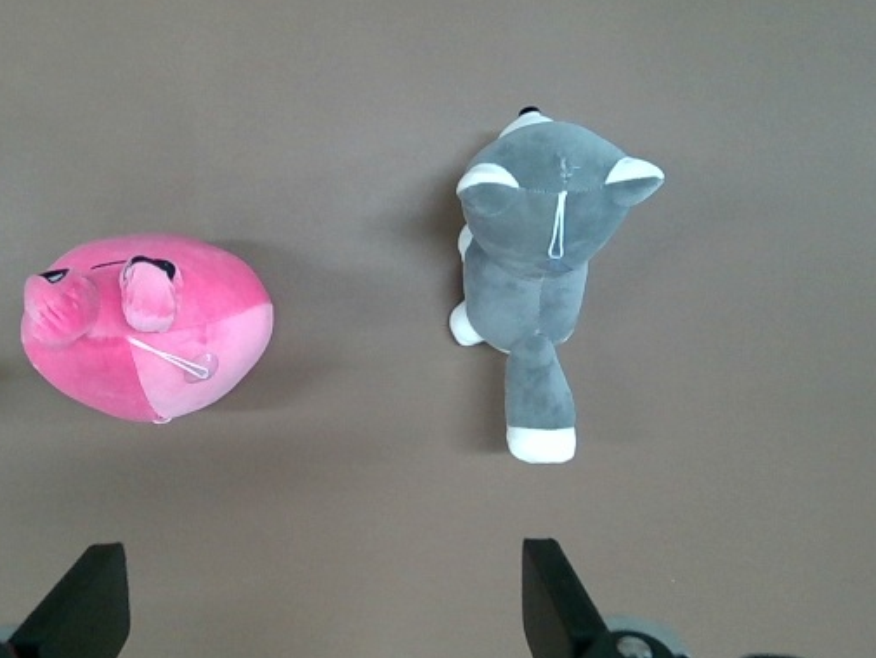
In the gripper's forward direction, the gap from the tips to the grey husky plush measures 0.296m.
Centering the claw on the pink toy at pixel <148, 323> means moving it 0.125m left and 0.021m up.
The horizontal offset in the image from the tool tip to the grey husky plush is 0.133m right.
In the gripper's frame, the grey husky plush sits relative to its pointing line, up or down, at 0.104m up.
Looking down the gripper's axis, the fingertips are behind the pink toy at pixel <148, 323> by 0.259m.
